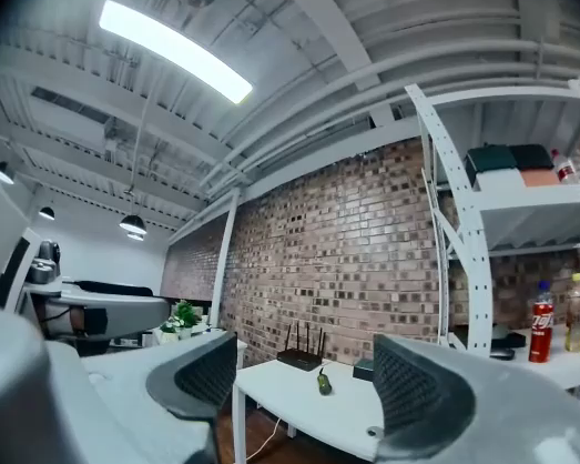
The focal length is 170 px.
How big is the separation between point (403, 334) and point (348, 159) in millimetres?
1386

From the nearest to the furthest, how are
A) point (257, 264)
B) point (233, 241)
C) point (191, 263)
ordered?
point (257, 264)
point (233, 241)
point (191, 263)

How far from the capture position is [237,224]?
7.472 ft

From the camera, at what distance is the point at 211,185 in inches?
103.29

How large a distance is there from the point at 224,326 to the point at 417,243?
2108mm

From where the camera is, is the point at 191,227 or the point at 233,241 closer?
the point at 233,241

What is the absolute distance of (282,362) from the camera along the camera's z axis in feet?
2.731

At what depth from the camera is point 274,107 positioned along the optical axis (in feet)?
5.230

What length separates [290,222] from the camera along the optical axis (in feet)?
5.211

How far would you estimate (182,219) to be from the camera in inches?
185.13

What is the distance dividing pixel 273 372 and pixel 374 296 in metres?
0.720

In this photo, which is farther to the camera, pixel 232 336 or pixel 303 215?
pixel 303 215

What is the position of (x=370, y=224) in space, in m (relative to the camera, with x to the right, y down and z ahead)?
(0.545, -0.057, 1.056)

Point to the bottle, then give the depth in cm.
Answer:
[324,383], 53.6 cm

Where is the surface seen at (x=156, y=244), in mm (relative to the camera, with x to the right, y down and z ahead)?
(-4727, 342, 5113)

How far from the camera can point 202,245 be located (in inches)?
118.17

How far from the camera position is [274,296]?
140.4 centimetres

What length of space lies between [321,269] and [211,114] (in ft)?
6.822
